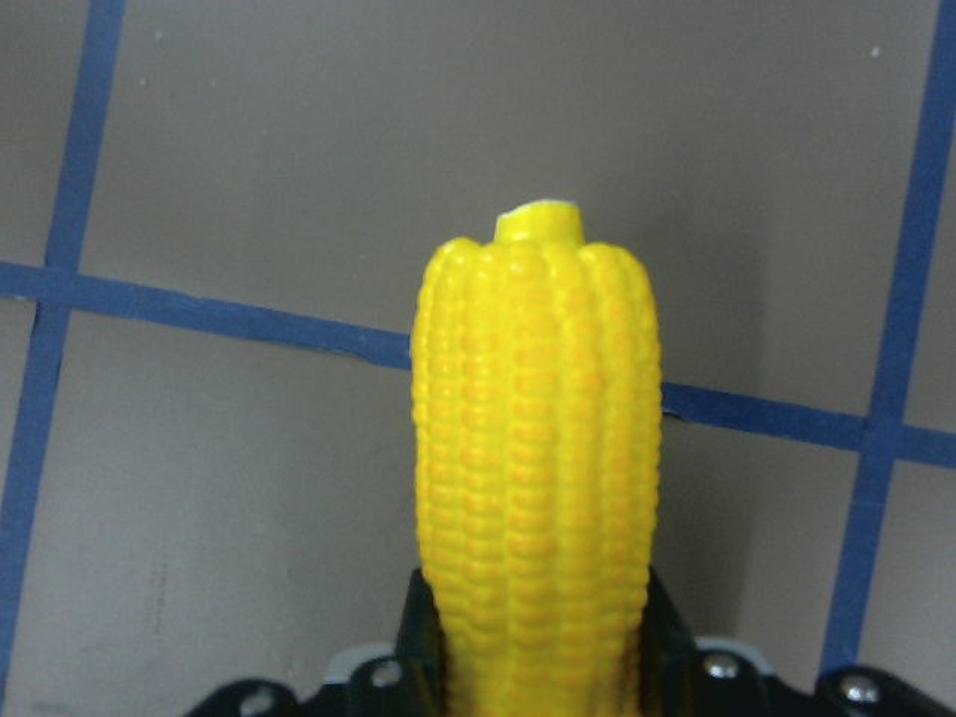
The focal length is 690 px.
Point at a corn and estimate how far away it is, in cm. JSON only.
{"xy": [535, 350], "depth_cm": 12.6}
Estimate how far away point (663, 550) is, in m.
0.19
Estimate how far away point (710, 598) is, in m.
0.19
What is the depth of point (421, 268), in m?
0.19
